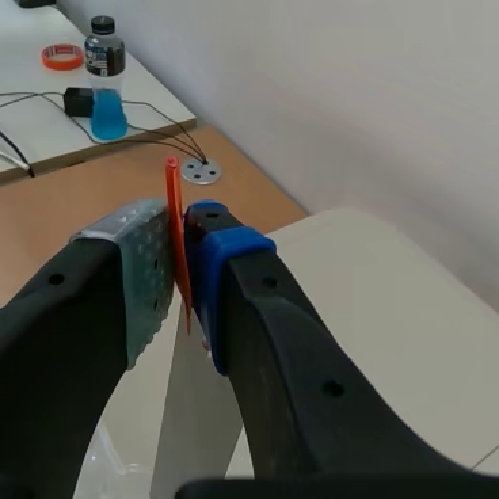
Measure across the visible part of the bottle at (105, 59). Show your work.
Real span: about 22.4 cm
Endpoints: (104, 16), (107, 138)
Span in the image = sqrt((107 - 104)^2 + (138 - 16)^2) = 122 px
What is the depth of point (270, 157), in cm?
95.3
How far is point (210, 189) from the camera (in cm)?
93.9
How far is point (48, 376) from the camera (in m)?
0.079
